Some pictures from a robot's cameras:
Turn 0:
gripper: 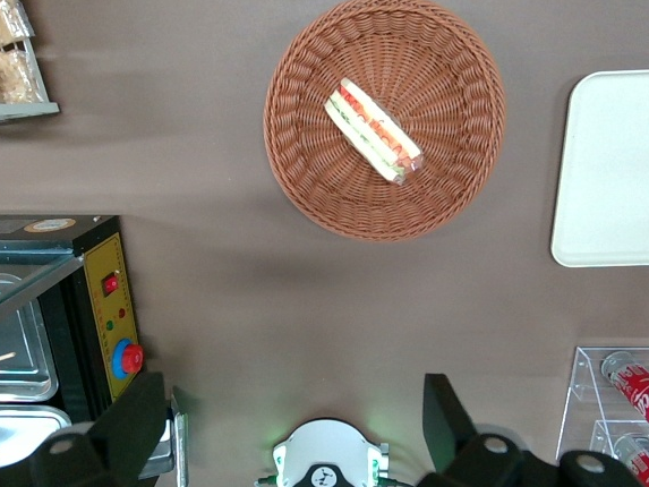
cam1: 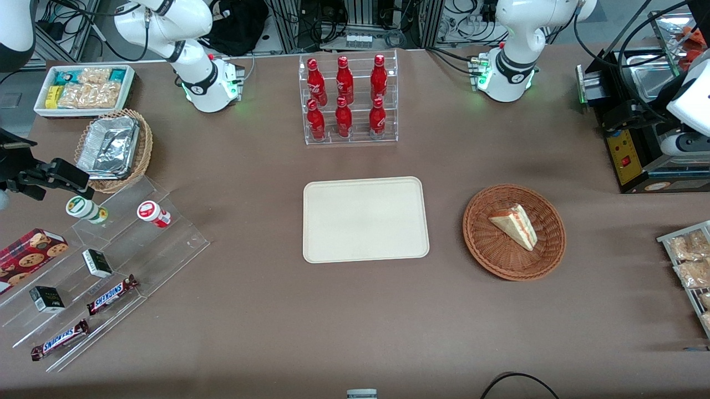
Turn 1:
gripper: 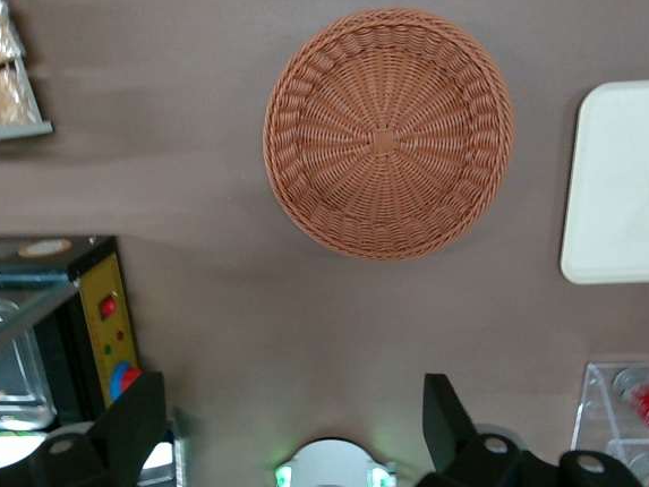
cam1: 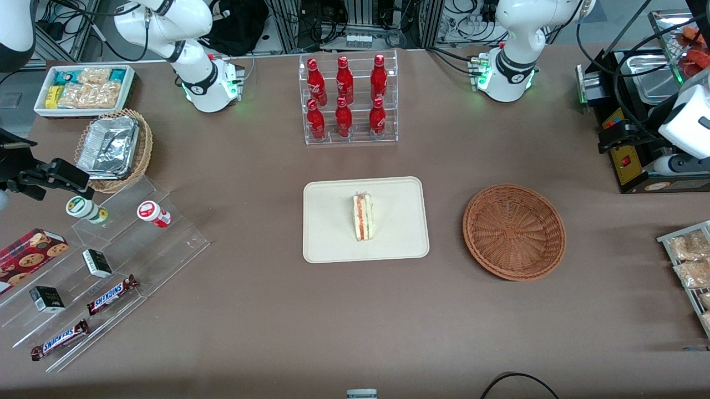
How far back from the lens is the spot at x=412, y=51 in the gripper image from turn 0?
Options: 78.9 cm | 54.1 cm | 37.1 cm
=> 54.1 cm
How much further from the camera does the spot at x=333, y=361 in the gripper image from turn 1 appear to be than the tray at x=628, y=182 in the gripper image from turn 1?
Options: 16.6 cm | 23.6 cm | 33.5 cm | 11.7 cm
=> 11.7 cm
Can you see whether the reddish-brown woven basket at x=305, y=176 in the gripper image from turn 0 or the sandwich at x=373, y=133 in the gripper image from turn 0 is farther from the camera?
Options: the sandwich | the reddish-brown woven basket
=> the reddish-brown woven basket
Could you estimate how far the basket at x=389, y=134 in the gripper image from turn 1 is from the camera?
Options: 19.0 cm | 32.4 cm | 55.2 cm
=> 55.2 cm
